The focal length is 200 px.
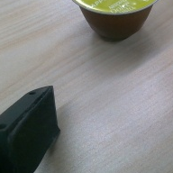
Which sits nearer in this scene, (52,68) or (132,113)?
(132,113)

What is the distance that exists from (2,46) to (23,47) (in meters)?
0.015

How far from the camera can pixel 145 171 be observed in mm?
91

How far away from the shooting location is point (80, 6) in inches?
3.81

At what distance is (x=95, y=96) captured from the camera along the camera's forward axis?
0.112 metres

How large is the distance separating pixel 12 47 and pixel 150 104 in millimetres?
97

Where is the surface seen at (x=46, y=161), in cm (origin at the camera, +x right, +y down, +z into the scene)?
(-1.9, 3.7, 10.1)

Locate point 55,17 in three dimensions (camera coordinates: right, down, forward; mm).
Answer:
(-22, -50, 146)

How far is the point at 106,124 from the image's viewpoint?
0.104m

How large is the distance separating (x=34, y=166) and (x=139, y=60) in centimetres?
8.2

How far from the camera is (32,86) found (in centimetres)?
12.1

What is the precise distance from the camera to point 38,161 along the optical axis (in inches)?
3.08

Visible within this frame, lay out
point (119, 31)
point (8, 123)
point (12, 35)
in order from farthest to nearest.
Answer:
point (12, 35) > point (119, 31) > point (8, 123)

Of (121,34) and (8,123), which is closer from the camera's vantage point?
(8,123)

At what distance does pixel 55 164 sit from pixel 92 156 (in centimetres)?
1.8

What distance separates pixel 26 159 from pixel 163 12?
126 millimetres

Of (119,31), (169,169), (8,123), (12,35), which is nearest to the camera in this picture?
(8,123)

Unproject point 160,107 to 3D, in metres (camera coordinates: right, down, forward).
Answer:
(0.041, 0.012, 0.104)

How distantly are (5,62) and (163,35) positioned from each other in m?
0.104

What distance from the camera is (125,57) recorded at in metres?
0.122

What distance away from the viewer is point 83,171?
96 millimetres

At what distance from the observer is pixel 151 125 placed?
0.100 m
